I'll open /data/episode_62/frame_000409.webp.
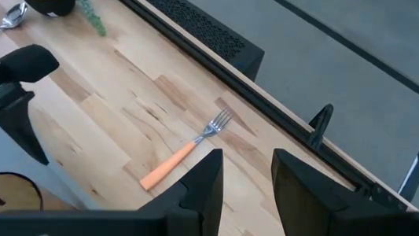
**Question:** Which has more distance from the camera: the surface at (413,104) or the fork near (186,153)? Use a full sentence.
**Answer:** Of the fork near (186,153) and the surface at (413,104), the more remote from the camera is the surface at (413,104).

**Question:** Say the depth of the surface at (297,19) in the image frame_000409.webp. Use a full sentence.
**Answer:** The distance from the camera to the surface at (297,19) in the image frame_000409.webp comes out to 1860 millimeters.

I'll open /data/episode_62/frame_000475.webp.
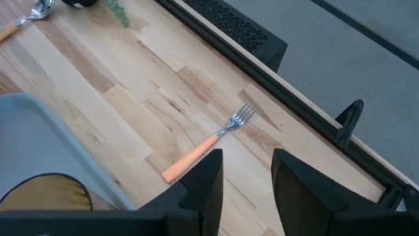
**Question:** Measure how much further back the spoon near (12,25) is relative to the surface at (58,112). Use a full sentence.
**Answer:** Subtracting the depth of the surface at (58,112) from that of the spoon near (12,25) gives 82 millimeters.

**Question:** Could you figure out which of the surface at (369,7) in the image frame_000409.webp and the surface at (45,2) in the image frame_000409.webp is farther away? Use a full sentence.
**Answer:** Of the pair the surface at (369,7) in the image frame_000409.webp and the surface at (45,2) in the image frame_000409.webp, the one farther out is the surface at (369,7) in the image frame_000409.webp.

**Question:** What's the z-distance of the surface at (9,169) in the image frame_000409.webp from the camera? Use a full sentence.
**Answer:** In camera coordinates, the surface at (9,169) in the image frame_000409.webp has a depth of 415 millimeters.

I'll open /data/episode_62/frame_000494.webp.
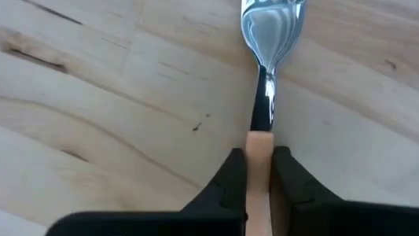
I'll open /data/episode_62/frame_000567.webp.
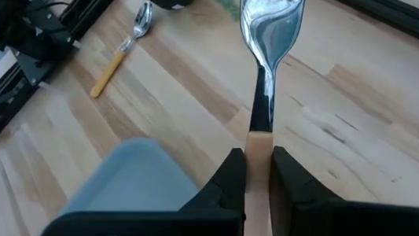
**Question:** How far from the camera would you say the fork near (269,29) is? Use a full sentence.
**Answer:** The distance between the lens and the fork near (269,29) is 100 millimeters.

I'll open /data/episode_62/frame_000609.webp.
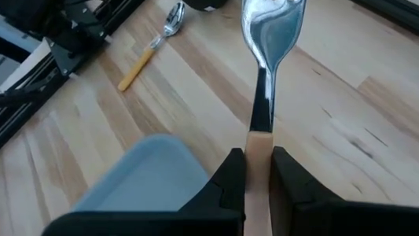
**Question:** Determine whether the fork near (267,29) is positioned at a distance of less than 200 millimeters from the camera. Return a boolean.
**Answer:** True

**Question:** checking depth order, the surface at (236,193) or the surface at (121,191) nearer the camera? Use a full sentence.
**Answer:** Between the surface at (121,191) and the surface at (236,193), the nearer to the camera turns out to be the surface at (236,193).

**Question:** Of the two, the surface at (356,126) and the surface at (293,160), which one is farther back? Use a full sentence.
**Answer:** Between the surface at (293,160) and the surface at (356,126), the one that lies farther from the camera is the surface at (356,126).

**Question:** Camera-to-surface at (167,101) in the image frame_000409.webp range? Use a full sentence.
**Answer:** From the lens, the surface at (167,101) in the image frame_000409.webp is about 492 millimeters away.

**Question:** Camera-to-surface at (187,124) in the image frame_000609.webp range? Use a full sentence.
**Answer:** From where the picture was taken, the surface at (187,124) in the image frame_000609.webp is about 396 millimeters away.

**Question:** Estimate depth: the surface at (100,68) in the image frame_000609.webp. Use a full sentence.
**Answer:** The scene depth at the surface at (100,68) in the image frame_000609.webp is 533 millimeters.

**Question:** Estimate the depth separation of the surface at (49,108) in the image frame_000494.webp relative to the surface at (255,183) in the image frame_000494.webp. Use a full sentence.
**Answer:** Relative to the camera, the surface at (49,108) in the image frame_000494.webp is deeper than the surface at (255,183) in the image frame_000494.webp by 22 millimeters.

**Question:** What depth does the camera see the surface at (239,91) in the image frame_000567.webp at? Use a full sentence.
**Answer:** The image puts the surface at (239,91) in the image frame_000567.webp at a depth of 356 millimeters.

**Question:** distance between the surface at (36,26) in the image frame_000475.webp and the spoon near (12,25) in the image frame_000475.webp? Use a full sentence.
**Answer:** The actual distance between the surface at (36,26) in the image frame_000475.webp and the spoon near (12,25) in the image frame_000475.webp is close to 45 millimeters.

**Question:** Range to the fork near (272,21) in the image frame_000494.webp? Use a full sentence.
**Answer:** The scene depth at the fork near (272,21) in the image frame_000494.webp is 85 millimeters.

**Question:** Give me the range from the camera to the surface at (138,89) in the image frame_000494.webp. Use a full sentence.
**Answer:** From the lens, the surface at (138,89) in the image frame_000494.webp is about 100 millimeters away.

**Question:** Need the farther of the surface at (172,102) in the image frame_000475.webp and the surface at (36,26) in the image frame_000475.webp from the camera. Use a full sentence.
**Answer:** For the surface at (172,102) in the image frame_000475.webp versus the surface at (36,26) in the image frame_000475.webp, the deeper object is the surface at (36,26) in the image frame_000475.webp.

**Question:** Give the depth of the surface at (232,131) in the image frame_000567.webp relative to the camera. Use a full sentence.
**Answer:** The distance from the camera to the surface at (232,131) in the image frame_000567.webp is 344 millimeters.

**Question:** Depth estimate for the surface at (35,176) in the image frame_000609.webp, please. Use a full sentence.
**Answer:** In camera coordinates, the surface at (35,176) in the image frame_000609.webp has a depth of 508 millimeters.

